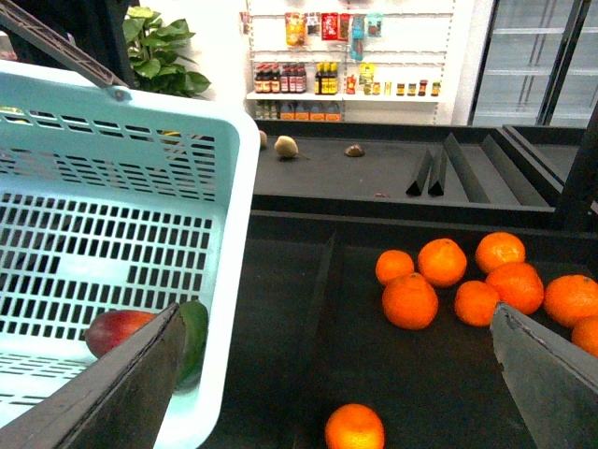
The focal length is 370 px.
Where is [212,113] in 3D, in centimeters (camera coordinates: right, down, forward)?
(-6.9, -9.2, 29.6)

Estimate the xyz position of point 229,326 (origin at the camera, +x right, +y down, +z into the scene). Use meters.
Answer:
(-0.048, 0.067, 0.254)

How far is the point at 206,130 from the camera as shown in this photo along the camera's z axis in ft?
1.02

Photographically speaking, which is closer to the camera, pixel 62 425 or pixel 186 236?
pixel 62 425

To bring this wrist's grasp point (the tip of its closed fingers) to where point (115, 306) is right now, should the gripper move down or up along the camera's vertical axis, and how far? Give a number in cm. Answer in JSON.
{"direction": "down", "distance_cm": 7.1}

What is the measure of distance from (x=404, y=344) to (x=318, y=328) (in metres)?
0.16

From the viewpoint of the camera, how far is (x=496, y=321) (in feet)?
0.32

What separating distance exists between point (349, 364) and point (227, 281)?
40.5 cm

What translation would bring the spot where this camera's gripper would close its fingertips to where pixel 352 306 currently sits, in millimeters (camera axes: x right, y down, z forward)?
(95, 126, 615)

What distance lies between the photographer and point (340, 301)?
72.6 centimetres

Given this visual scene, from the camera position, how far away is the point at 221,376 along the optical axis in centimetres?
23.4

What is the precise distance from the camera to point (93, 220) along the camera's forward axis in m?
0.47

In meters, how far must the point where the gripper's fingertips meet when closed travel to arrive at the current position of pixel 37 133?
0.38

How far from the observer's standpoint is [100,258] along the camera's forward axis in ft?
1.52

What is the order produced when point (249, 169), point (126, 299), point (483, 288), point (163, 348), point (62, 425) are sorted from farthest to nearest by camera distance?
point (483, 288)
point (126, 299)
point (249, 169)
point (163, 348)
point (62, 425)

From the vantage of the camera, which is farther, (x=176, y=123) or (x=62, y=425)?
(x=176, y=123)

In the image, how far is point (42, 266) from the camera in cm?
45.8

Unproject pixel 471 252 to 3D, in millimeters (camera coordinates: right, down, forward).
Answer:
(372, 50, 802)

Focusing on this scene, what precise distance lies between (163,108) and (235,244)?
4.88 inches

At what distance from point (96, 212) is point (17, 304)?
0.460 feet

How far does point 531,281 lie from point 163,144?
62.5 centimetres

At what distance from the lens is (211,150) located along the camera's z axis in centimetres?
34.1

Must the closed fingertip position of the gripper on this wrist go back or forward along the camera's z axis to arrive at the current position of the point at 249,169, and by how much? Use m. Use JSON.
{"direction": "forward", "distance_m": 0.183}

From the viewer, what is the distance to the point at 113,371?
0.07 metres

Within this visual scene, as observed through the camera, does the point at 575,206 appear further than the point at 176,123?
Yes

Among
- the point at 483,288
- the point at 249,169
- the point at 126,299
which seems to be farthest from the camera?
the point at 483,288

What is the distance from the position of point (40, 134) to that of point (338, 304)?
54.4 cm
